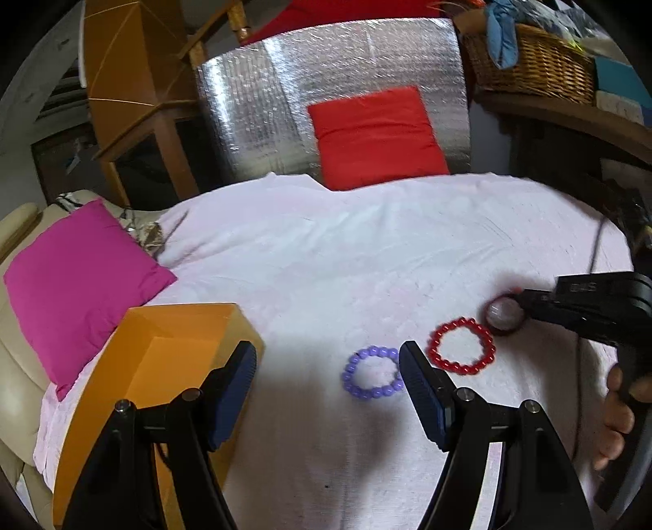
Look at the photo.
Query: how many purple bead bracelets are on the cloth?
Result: one
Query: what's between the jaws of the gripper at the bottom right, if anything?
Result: nothing, they're open
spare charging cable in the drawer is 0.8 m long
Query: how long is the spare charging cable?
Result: 0.8 m
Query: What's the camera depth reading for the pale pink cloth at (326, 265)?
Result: 34.5 cm
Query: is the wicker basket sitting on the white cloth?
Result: no
